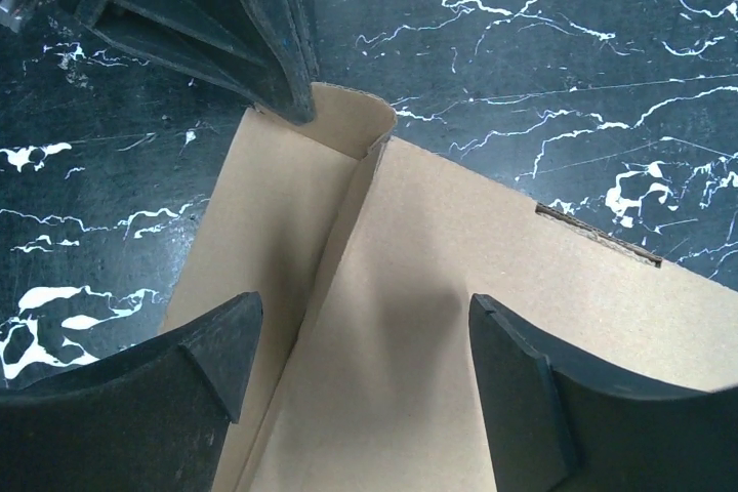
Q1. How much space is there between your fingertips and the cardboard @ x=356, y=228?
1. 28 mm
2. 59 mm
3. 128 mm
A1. 1. 28 mm

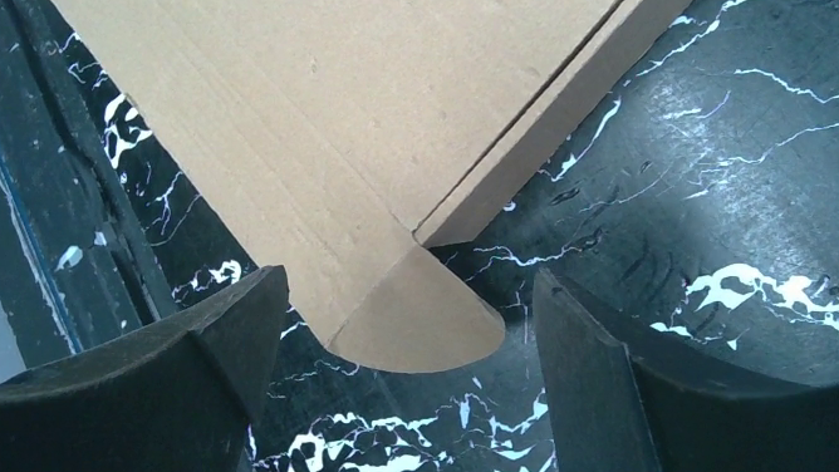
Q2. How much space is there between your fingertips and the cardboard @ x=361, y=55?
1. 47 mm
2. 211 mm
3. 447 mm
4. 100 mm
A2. 4. 100 mm

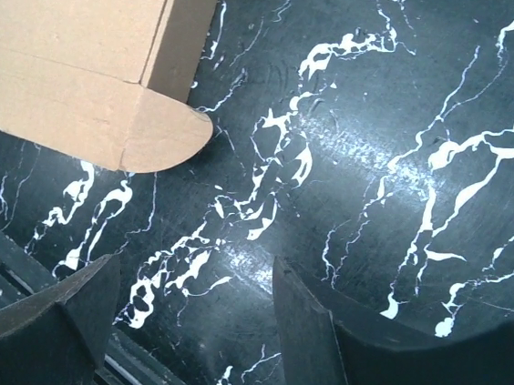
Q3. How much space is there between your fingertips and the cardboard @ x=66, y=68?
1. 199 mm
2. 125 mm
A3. 1. 199 mm

